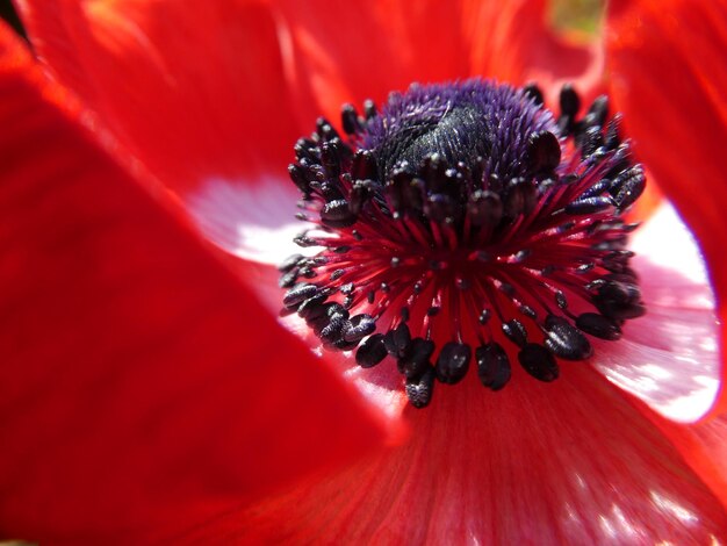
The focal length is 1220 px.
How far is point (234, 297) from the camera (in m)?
0.06
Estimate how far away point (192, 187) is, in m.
0.10
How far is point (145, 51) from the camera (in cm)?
10.1
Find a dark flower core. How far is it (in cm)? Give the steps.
Pixel: (465, 234)
Edges: (280, 268), (632, 227)
Apparent span = sqrt((632 - 280)^2 + (268 - 227)^2) = 354 px
Actual span ≈ 2.4 cm
Distance = focal length * actual span / apparent span = 1220 * 2.4 / 354 = 8.3 cm
